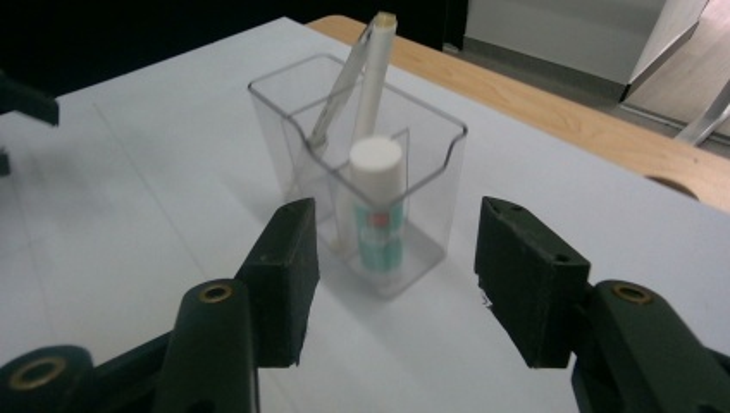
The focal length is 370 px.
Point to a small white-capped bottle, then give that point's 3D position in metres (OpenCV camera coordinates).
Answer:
(376, 210), at (0.006, 0.002, 0.177)

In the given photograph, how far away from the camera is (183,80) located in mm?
457

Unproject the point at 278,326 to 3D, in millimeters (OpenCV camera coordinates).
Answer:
(-17, 24, 75)

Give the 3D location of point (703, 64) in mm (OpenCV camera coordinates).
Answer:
(1432, -601, 1566)

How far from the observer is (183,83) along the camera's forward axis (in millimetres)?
451

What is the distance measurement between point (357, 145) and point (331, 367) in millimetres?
126

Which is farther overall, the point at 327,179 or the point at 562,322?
the point at 327,179

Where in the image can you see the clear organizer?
(429, 217)

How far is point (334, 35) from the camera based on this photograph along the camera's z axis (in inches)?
22.37

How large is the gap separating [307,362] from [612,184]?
0.847ft

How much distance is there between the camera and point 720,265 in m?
0.231

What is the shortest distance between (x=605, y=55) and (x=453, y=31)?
0.660m

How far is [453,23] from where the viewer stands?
172.7cm

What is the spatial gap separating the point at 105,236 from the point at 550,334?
1.046 feet

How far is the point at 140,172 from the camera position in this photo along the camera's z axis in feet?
1.115

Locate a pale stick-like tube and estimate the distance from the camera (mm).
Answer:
(372, 81), 210 mm

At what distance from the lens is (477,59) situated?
1.734 metres

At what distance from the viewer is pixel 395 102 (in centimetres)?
21.6

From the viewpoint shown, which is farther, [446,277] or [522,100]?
[522,100]
